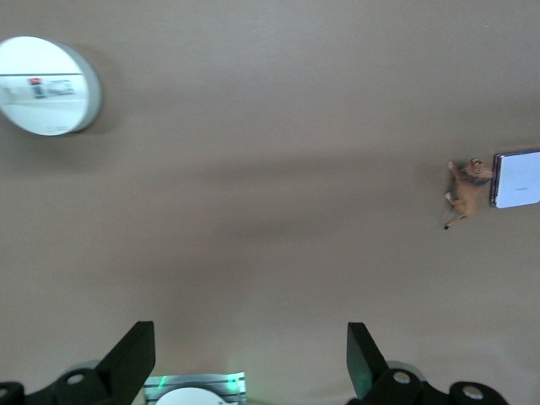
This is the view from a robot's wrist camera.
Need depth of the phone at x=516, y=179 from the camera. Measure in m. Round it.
0.50m
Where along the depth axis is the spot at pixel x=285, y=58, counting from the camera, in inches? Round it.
17in
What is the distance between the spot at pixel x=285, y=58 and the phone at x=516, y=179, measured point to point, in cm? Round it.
40cm
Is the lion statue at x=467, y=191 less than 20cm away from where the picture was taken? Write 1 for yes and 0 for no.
0
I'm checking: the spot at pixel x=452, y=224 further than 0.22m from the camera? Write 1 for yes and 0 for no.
1
